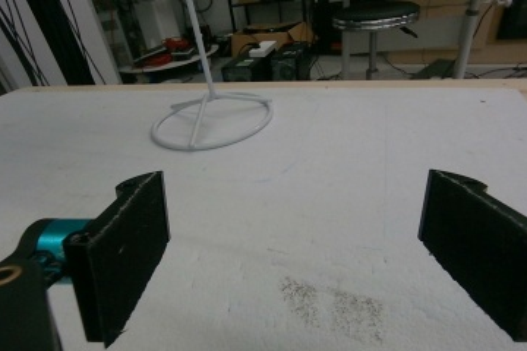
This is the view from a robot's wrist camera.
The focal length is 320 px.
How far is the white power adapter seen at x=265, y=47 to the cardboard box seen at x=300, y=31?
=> Approximately 90.5 cm
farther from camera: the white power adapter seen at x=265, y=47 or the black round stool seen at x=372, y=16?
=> The white power adapter
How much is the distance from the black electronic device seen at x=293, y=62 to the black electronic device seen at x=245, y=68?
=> Approximately 27.7 cm
